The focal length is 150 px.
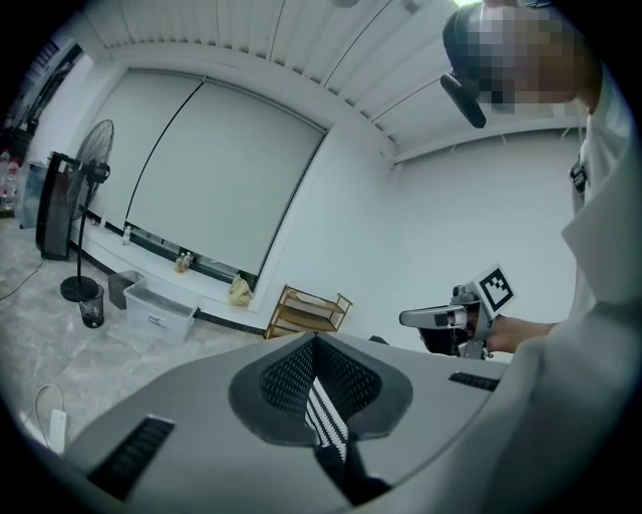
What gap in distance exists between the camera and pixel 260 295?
148.5cm

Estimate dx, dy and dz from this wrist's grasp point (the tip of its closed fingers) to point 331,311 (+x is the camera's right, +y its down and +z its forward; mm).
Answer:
(133, 626, 1679)

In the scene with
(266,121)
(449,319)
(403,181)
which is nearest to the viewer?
(449,319)

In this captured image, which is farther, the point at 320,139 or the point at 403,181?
the point at 403,181

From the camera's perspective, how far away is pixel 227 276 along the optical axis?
5.266ft

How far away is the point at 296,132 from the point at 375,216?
1407 millimetres

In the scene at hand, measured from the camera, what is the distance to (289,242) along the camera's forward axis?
1.514 meters

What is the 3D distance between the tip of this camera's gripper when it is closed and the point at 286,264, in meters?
1.473

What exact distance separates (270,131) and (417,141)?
5.967ft

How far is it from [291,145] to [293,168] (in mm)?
284

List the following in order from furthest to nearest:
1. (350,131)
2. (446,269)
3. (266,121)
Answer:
(350,131)
(266,121)
(446,269)

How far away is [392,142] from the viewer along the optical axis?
1737 mm

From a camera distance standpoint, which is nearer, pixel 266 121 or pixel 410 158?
pixel 266 121

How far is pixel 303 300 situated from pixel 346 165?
5.113ft

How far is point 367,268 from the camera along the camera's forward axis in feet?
5.802

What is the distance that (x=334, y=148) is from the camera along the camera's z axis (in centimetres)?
149.6

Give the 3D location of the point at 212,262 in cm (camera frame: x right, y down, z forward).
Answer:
(-126.9, 7.0, 155.8)

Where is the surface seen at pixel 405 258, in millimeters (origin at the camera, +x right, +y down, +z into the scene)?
(845, 19, 1372)

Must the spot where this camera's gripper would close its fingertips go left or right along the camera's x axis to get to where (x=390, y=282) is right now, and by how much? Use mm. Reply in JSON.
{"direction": "right", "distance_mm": 698}

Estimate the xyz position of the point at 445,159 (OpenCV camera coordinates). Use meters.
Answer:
(1.437, -1.116, 1.246)

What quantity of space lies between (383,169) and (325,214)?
3.596ft

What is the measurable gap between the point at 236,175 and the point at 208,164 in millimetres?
335

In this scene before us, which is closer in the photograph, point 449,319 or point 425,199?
point 449,319

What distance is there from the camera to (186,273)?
4.222 feet

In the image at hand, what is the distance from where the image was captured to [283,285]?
1564mm

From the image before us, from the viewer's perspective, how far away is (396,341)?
1.108 m

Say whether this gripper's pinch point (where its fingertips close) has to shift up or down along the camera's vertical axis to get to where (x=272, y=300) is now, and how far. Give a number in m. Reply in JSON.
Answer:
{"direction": "down", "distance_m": 0.421}
